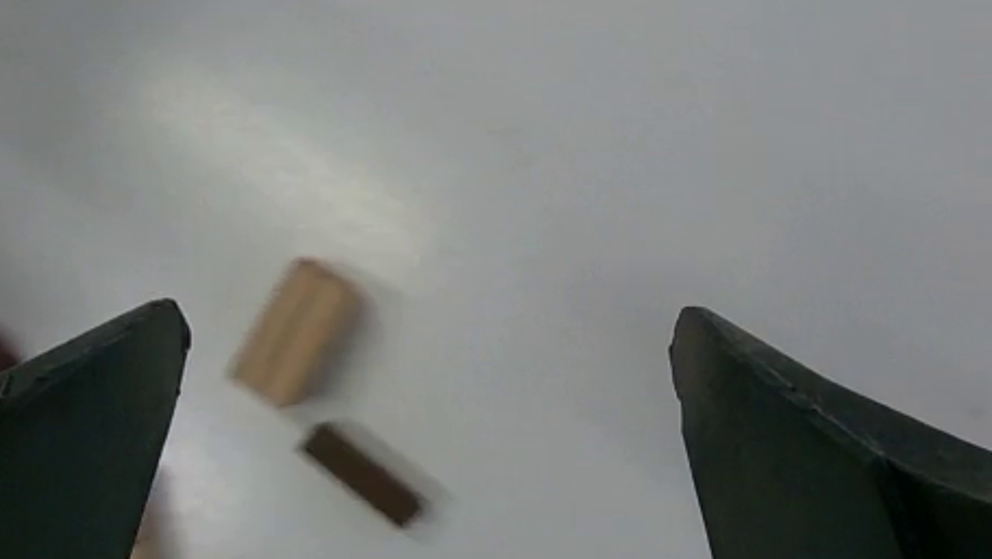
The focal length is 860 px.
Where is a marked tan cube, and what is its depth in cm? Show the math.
Pixel: (299, 329)
Edges: (259, 393), (334, 275)
Size in pixels = sqrt((334 - 259)^2 + (393 - 275)^2) = 140 px
Physical size: about 6.2 cm
Depth = focal length * physical size / size in pixels = 860 * 6.2 / 140 = 38.1 cm
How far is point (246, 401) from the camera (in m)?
0.411
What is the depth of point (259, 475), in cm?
40.5
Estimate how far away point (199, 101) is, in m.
0.439
